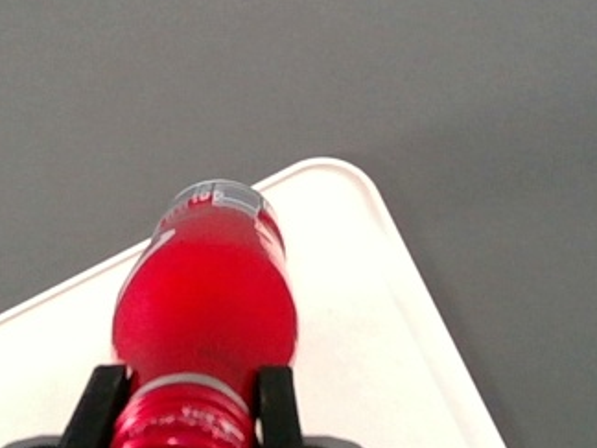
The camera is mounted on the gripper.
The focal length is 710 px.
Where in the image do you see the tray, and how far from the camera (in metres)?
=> (411, 367), 0.443 meters
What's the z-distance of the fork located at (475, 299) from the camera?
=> I can't see the fork here.
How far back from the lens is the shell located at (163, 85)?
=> I don't see a shell.
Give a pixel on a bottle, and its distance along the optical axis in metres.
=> (201, 314), 0.162 meters
